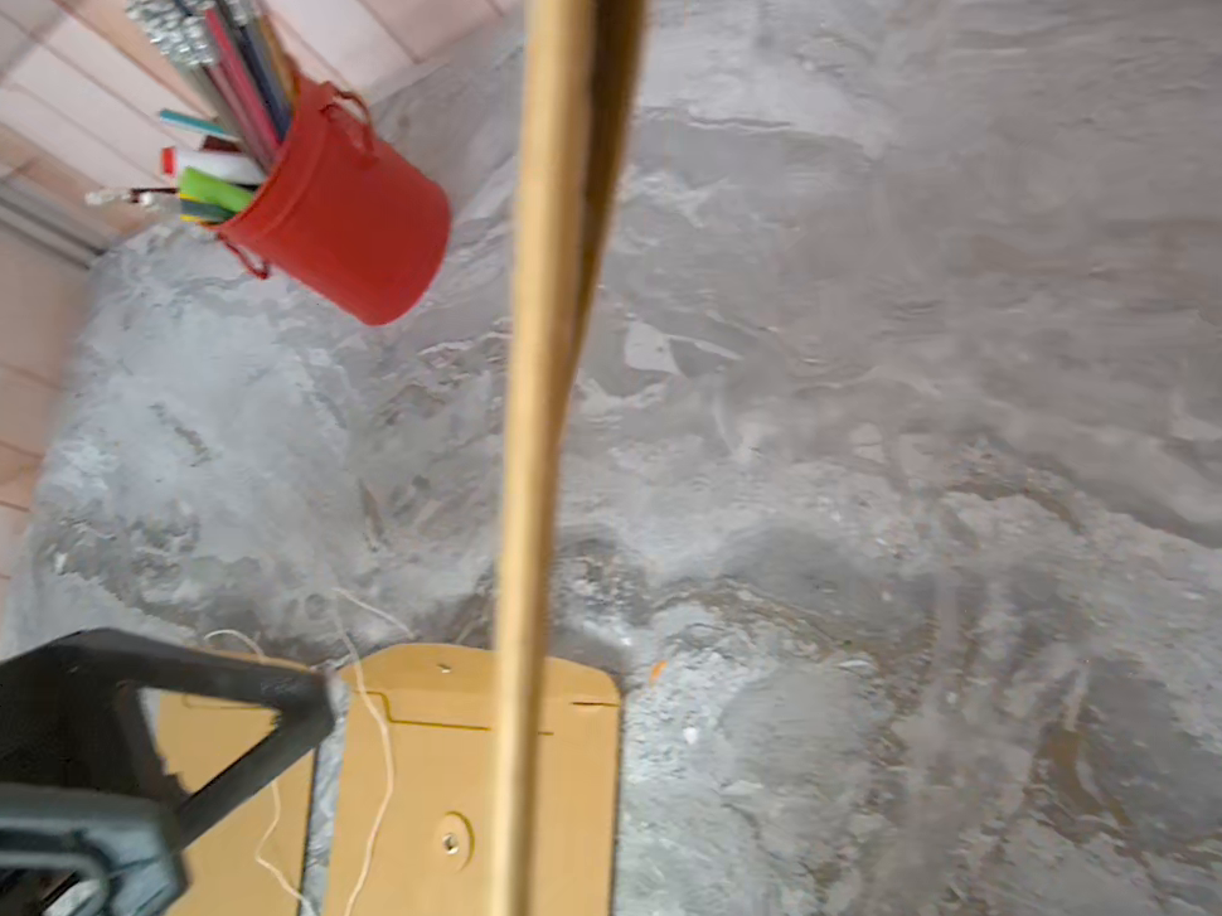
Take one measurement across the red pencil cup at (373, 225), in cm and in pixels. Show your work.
Actual span ≈ 10.9 cm
Edge pixels: (272, 166), (440, 264)
Span in the image = √((440 - 272)² + (264 - 166)²) = 194 px
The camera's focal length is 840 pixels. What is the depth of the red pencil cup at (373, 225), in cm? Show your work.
Distance = focal length · actual span / span in the image = 840 · 10.9 / 194 = 47.2 cm
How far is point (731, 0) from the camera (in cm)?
40.8
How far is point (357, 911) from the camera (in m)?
0.425
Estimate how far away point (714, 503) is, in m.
0.351
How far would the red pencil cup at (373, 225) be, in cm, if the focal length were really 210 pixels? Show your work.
Distance = focal length · actual span / span in the image = 210 · 10.9 / 194 = 11.8 cm
